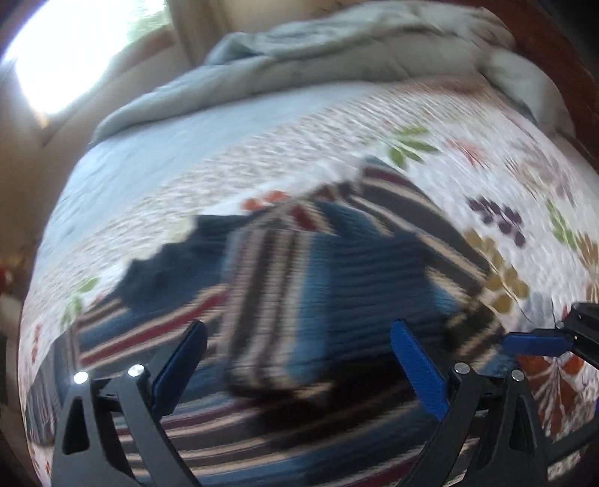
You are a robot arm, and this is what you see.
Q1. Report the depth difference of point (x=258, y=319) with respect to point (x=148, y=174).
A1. Just about -0.272m.

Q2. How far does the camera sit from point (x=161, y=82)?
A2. The camera is 1.037m from point (x=161, y=82).

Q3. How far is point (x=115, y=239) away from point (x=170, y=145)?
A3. Roughly 0.314m.

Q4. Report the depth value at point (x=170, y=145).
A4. That's 0.488m.

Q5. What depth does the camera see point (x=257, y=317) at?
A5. About 0.160m from the camera.

